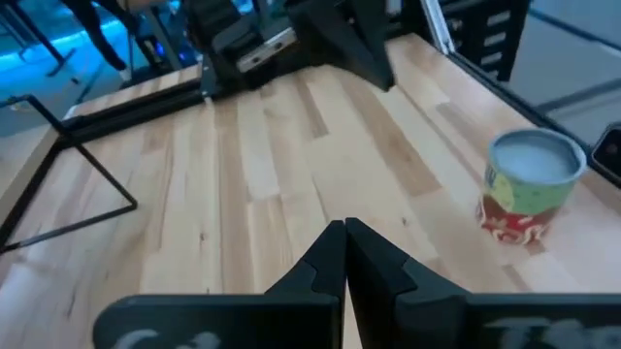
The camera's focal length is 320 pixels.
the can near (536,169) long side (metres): 0.10
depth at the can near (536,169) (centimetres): 25
